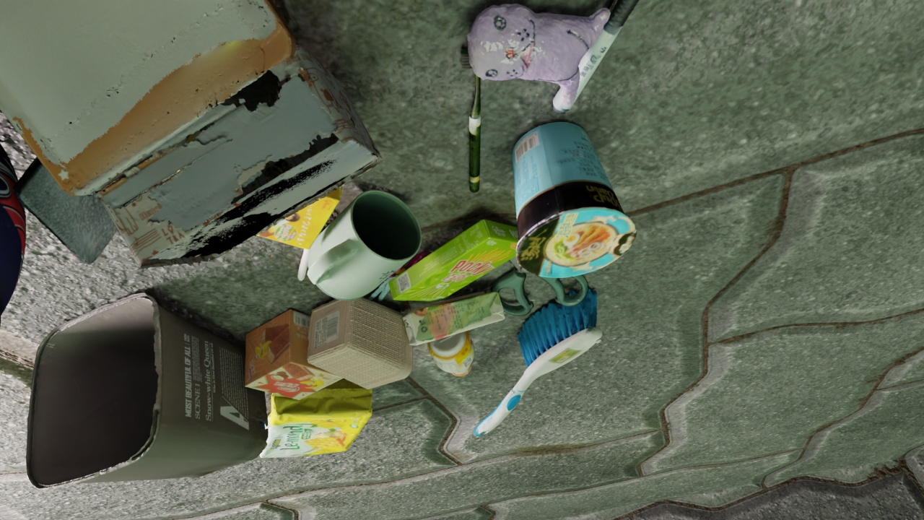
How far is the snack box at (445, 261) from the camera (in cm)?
78.0
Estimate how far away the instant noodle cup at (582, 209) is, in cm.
62.9
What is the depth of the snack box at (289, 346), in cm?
88.7
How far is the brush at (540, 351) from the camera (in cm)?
99.8
